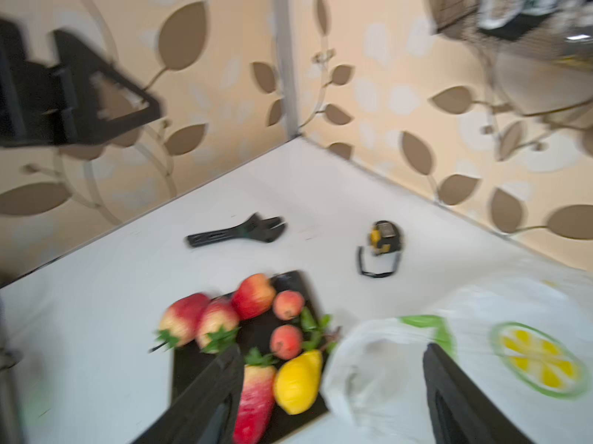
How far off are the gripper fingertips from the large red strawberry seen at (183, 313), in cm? 32.9 centimeters
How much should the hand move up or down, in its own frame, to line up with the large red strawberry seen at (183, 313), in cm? 17.8 centimeters down
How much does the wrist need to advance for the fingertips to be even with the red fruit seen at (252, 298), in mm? 216 millimeters
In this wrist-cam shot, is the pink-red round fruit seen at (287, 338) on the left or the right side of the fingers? left
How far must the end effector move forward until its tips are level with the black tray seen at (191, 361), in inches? 6.3 inches
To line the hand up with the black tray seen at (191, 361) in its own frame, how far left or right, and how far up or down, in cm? 19.2 centimeters to the left / 23.2 centimeters down
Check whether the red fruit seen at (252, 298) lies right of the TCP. no
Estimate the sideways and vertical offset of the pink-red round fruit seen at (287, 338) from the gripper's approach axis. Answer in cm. 6.0 centimeters to the left / 20.4 centimeters down
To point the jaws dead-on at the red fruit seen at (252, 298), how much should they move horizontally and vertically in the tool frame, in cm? 11.6 centimeters to the left / 18.0 centimeters down
